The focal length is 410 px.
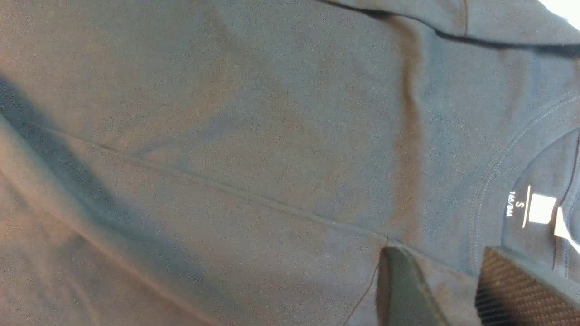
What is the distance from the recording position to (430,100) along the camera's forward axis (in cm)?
29.8

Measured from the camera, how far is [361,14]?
0.295 metres

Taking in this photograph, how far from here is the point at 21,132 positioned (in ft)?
0.859

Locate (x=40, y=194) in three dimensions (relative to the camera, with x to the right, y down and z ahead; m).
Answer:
(-0.163, 0.015, 0.262)

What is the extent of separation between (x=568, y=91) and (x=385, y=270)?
0.964 feet

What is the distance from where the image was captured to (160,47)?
0.276 meters

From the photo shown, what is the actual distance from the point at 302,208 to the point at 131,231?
0.113 metres

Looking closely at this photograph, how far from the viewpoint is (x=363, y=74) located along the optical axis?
29.2cm

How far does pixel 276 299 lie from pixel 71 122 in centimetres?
17.7

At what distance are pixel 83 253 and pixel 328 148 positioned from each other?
0.174m

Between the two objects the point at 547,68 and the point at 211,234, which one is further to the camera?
the point at 547,68

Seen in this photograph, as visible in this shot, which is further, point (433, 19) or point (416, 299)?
point (433, 19)

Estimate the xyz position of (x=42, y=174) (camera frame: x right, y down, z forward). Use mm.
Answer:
(-163, 2, 263)

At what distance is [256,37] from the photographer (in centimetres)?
28.5

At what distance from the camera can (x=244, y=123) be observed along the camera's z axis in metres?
0.281

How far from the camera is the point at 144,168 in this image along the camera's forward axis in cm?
27.1

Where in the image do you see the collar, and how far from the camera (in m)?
(494, 180), 0.301 m

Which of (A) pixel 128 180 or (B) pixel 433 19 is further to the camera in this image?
(B) pixel 433 19
